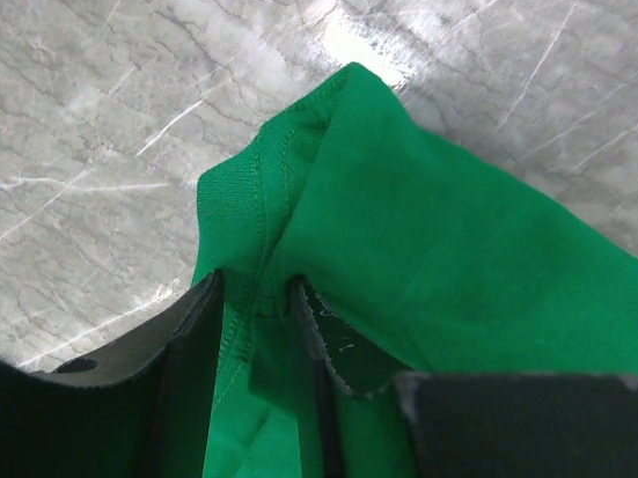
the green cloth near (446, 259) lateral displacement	Right: 2.3 in
